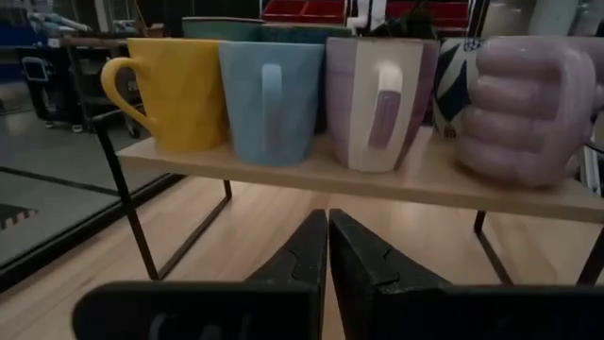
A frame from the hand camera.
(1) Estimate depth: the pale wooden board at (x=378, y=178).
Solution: From where the picture was taken, the pale wooden board at (x=378, y=178) is about 24.5 centimeters away.
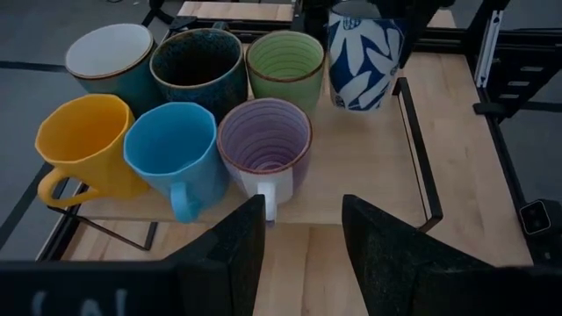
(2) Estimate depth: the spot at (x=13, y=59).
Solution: From where the picture was taken, the spot at (x=13, y=59) is about 208.1 centimeters away.
